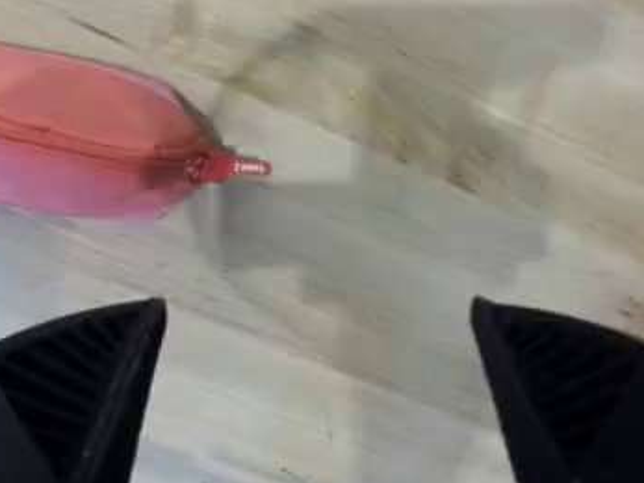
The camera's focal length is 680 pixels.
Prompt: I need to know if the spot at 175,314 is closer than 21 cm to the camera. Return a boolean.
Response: False

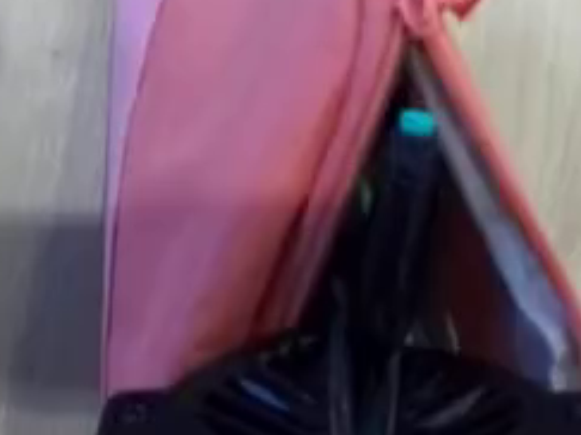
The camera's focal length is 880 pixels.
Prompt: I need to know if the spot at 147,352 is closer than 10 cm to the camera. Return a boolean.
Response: False

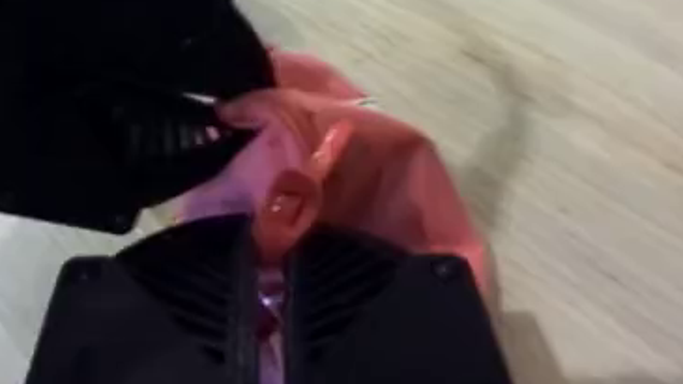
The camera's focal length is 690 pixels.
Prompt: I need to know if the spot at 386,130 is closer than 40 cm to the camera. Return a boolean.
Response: True

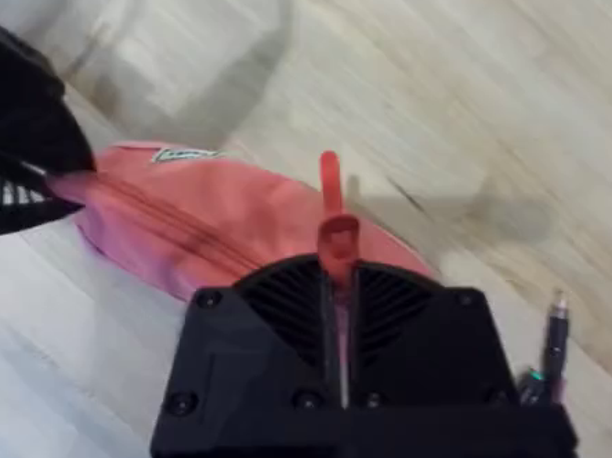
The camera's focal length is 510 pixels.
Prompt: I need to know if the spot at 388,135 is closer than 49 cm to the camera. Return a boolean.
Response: True

